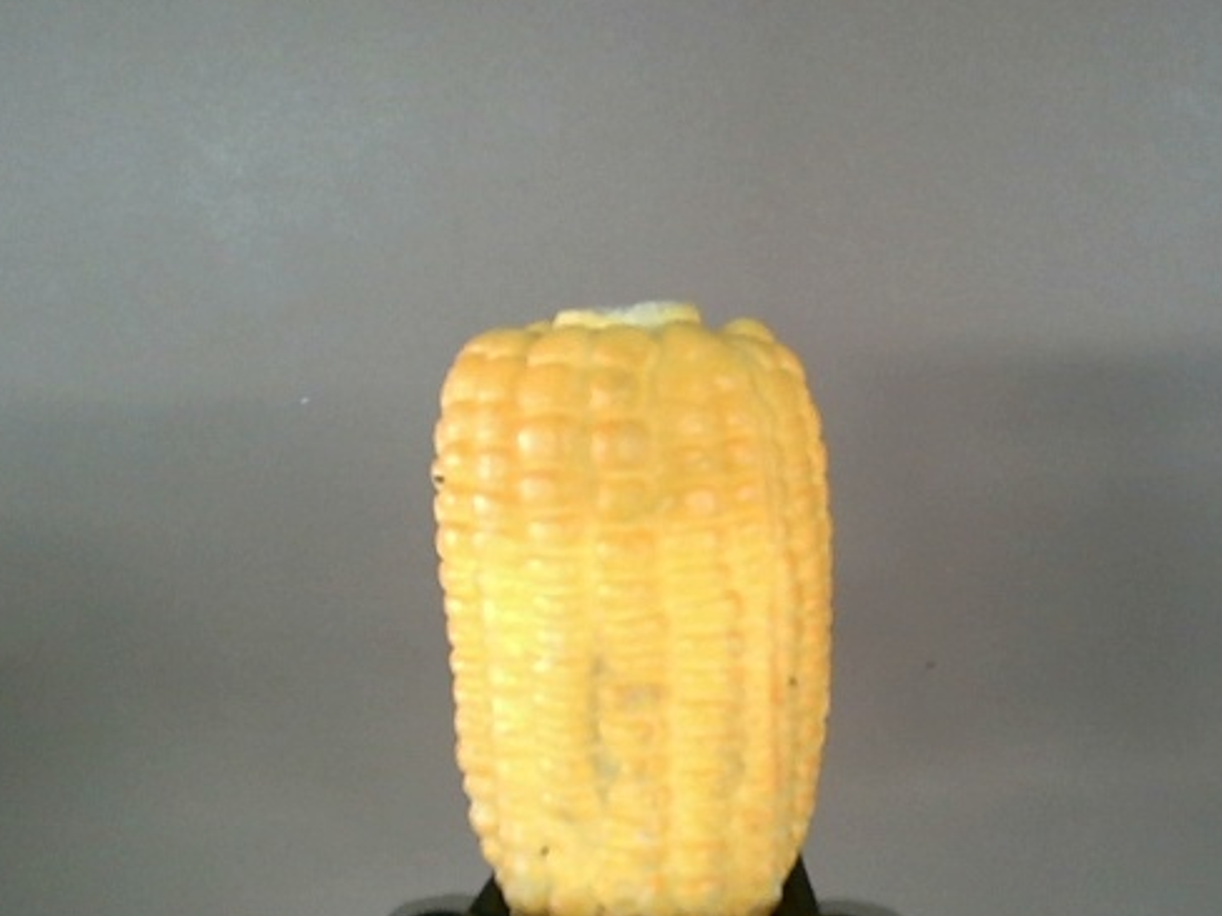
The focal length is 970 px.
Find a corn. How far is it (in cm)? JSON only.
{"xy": [633, 523], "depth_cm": 10.8}
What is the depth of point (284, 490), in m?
0.392
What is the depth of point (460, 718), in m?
0.121
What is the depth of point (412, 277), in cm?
37.0
